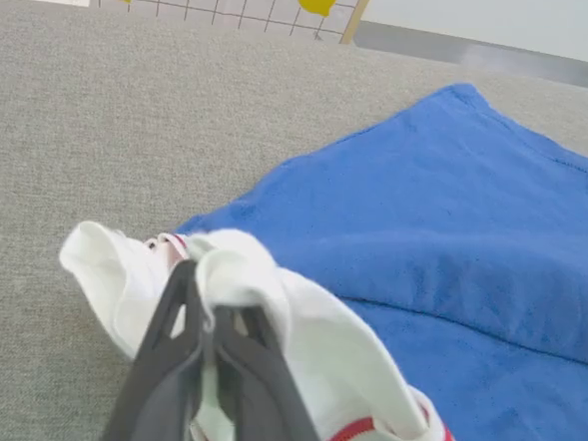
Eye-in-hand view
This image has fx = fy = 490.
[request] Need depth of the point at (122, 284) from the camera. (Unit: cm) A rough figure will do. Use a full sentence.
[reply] The point at (122, 284) lies at roughly 12 centimeters from the camera.
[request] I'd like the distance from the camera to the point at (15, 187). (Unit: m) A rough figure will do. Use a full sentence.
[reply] The range from the camera to the point at (15, 187) is 0.20 meters.
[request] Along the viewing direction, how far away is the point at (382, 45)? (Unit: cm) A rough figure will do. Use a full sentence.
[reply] Measured from the camera, the point at (382, 45) is 121 centimeters away.
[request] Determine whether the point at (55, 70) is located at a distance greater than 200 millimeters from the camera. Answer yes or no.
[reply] yes
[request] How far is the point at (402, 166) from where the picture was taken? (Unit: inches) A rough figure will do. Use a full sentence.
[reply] From the lens, the point at (402, 166) is about 12 inches away.
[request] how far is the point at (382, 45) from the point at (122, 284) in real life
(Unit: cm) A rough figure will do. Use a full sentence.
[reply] As the crow flies, the point at (122, 284) to the point at (382, 45) is 119 centimeters.
